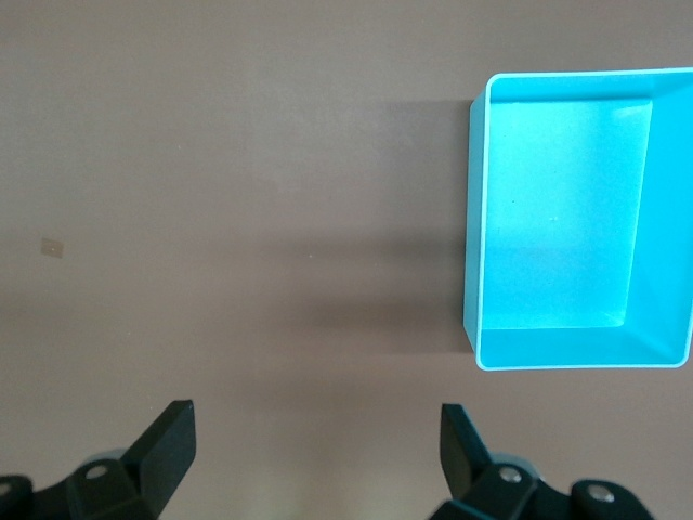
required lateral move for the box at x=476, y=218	Right.
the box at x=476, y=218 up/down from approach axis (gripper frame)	7.2 cm up.
